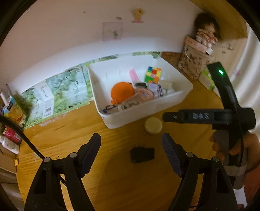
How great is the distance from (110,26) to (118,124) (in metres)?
0.319

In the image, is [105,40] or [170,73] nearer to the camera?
[105,40]

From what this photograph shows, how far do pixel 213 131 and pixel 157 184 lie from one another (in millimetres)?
295

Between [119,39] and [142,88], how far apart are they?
0.204 meters

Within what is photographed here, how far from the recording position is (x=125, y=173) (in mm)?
209

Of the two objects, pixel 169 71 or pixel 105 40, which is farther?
pixel 169 71

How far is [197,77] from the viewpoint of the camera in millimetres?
458

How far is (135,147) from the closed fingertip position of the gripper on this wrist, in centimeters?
14.0

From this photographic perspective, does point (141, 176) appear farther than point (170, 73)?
No

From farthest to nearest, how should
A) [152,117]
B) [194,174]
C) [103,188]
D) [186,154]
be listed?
[152,117] → [103,188] → [186,154] → [194,174]

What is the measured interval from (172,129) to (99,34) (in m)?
0.389

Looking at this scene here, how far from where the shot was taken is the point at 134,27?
27.3 cm

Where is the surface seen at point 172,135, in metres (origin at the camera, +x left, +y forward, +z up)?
(-0.126, 0.275, -0.083)

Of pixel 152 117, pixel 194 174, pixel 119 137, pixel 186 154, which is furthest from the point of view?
pixel 152 117

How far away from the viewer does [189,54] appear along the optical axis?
0.403 meters

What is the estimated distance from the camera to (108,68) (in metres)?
0.369

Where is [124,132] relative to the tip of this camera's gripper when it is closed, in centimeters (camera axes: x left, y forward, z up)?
(1.7, 14.4, -3.4)

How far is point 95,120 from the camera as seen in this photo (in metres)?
0.292

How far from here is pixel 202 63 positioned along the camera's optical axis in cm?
38.1

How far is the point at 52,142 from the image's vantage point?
0.230 metres

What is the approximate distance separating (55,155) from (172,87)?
0.467 m

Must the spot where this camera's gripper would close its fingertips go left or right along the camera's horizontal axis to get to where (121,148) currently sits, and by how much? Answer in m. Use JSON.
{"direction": "left", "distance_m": 0.022}

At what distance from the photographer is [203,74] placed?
1.379 ft

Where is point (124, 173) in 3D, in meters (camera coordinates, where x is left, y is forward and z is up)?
(0.016, 0.208, -0.159)

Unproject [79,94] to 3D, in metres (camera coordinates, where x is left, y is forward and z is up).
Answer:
(0.197, 0.348, 0.054)

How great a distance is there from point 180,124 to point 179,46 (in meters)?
0.426

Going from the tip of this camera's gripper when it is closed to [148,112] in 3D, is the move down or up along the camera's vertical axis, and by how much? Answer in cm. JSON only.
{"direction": "up", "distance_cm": 2.5}
